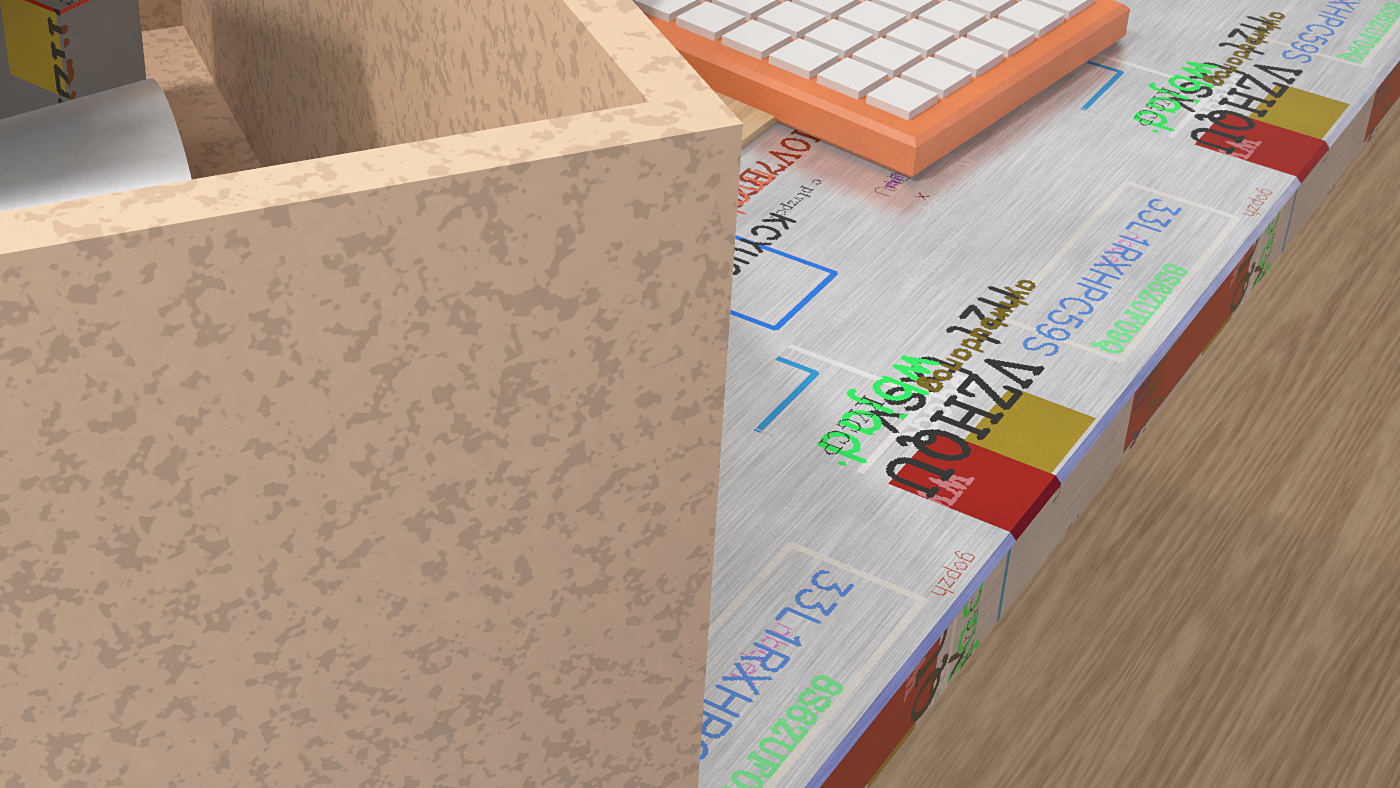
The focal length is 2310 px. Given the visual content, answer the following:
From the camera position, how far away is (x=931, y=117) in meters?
0.711

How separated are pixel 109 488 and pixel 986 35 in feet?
1.471

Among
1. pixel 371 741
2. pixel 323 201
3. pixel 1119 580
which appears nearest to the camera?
pixel 323 201

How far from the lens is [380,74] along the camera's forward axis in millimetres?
536

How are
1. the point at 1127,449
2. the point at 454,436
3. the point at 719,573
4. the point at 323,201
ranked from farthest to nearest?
the point at 1127,449
the point at 719,573
the point at 454,436
the point at 323,201

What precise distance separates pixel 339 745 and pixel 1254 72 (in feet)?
1.543

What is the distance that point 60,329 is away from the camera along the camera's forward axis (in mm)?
346

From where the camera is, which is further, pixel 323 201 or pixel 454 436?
pixel 454 436

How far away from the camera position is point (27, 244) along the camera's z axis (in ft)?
1.107

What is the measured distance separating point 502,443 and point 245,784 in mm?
81

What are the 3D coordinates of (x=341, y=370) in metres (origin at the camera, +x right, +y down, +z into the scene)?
(-0.058, -0.004, 0.372)

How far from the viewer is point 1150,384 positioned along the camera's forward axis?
63.7cm

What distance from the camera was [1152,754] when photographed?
1614 millimetres

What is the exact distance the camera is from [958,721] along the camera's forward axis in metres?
1.632

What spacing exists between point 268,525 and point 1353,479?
5.316 feet

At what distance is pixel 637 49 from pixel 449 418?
7.1cm

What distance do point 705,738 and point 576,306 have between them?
153 mm

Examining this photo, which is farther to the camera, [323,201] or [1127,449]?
[1127,449]

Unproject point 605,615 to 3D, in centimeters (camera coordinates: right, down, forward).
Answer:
(-1.8, 4.1, 42.8)

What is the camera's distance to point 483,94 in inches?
18.33

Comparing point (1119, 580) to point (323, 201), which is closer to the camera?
point (323, 201)

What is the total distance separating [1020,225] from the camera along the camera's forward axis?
27.10 inches

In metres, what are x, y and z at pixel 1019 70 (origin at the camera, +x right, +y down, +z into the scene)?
(0.102, -0.104, 0.739)
